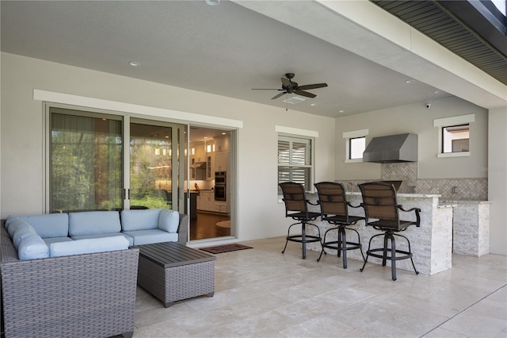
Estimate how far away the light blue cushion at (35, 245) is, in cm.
228.3
